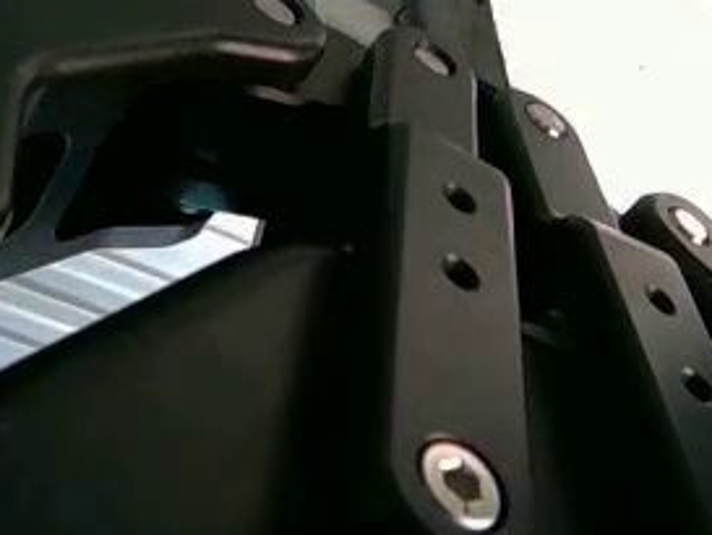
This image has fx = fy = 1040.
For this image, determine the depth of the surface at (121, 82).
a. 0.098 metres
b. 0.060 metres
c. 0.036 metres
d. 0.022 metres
a
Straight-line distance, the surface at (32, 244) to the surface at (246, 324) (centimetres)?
2.9 centimetres
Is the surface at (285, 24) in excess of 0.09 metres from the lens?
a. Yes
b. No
a
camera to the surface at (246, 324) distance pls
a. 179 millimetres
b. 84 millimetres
b
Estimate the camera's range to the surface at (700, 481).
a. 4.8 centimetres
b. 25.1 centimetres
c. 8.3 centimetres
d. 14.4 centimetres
c
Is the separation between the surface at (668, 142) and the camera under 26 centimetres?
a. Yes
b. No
b
